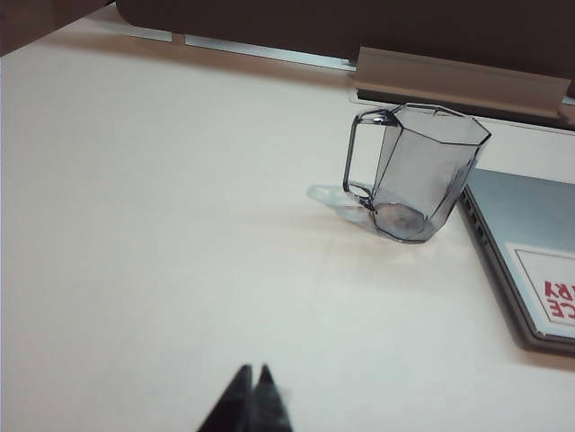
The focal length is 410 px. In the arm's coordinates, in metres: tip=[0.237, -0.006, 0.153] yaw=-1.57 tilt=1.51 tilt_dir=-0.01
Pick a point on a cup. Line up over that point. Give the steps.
Cup: pixel (418, 172)
Going straight down, the gripper lands: below the picture
Gap right in the picture ≈ 0.110 m
Gap up in the picture ≈ 0.231 m
Picture right, in the arm's axes = (cos(yaw), sin(yaw)) = (cos(-1.57), sin(-1.57)) = (0.001, -1.000)
Picture up, in the arm's axes = (-sin(yaw), cos(yaw)) = (1.000, 0.001)
Move = gap right * picture right + gap up * picture up = 0.110 * (0.001, -1.000) + 0.231 * (1.000, 0.001) = (0.231, -0.110) m
New position = tip + move = (0.237, -0.006) + (0.231, -0.110) = (0.468, -0.116) m
Length of the move = sqrt(0.231^2 + (-0.110)^2) = 0.256 m
Lined up before the move (within 0.02 m)? 0.256 >= 0.02, so no
